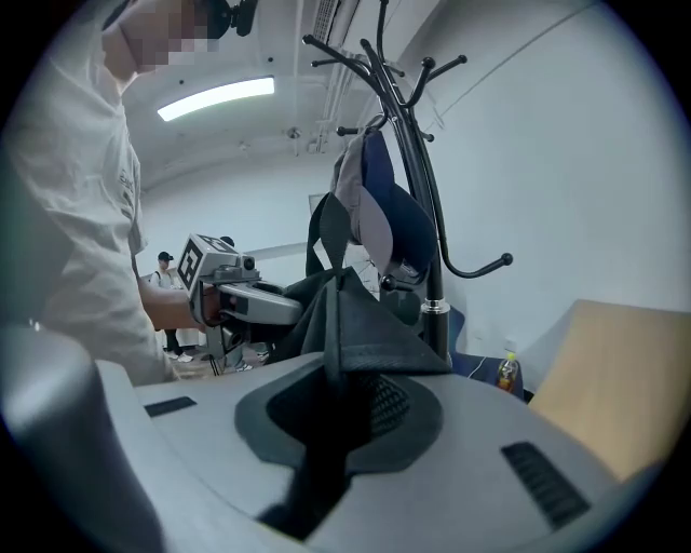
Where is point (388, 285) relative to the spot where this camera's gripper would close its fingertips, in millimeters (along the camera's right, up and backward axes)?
(59, 39, -94)

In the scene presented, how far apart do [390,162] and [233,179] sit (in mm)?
2979

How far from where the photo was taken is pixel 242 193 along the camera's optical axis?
2.17 metres

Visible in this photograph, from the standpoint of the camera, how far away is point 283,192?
7.724ft

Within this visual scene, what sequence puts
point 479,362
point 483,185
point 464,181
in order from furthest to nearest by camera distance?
point 464,181 > point 483,185 > point 479,362

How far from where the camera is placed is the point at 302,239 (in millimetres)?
2473

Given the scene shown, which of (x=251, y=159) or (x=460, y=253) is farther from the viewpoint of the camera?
(x=251, y=159)

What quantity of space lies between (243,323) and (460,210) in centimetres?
144.7

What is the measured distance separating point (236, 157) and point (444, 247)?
3.28m

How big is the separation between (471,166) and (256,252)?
2722mm

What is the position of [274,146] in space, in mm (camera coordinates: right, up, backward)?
(-1167, 2072, -2119)

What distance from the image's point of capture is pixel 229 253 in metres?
0.19

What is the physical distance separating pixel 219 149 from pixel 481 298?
3.71 meters

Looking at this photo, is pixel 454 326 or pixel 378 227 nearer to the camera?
pixel 378 227

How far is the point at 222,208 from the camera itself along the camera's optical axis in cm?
208.8

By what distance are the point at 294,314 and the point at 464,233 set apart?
1.37 metres

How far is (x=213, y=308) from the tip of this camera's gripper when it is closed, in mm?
160

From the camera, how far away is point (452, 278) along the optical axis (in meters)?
1.24

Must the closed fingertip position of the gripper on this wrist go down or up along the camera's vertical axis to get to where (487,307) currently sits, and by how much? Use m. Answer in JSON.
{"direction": "down", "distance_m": 0.188}

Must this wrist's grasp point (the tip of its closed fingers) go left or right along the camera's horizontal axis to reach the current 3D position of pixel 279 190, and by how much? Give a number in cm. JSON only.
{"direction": "left", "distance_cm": 107.5}

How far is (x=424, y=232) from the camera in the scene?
22.3 cm

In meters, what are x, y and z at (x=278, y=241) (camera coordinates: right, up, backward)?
(-1.055, 0.503, -2.369)

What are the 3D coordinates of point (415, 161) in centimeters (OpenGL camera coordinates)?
(12.5, 20.6, -25.1)

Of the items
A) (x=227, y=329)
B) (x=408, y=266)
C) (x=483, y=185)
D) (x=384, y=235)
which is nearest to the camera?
(x=227, y=329)

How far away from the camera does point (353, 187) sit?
0.817 ft

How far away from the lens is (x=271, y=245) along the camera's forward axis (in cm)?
234.3

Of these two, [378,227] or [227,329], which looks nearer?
[227,329]
